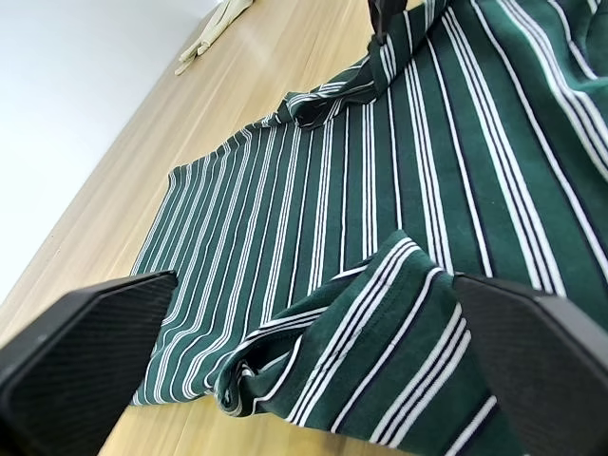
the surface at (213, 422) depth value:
0.17m
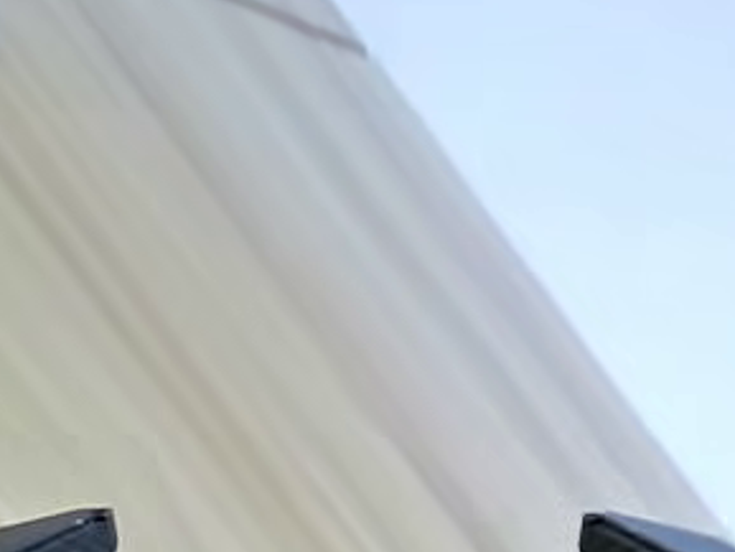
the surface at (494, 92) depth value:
0.61m
